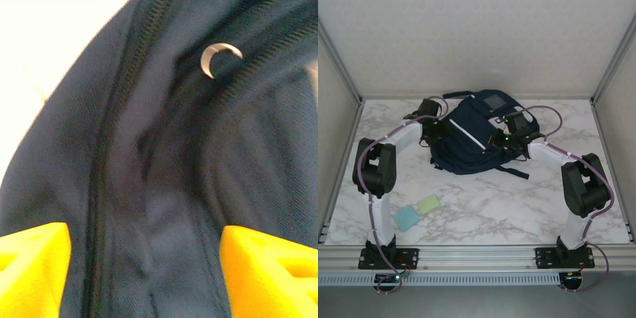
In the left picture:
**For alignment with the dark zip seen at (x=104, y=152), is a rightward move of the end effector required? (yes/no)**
no

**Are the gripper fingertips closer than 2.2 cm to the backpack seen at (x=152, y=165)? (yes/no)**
no

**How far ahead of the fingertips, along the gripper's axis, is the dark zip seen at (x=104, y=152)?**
0.05 m

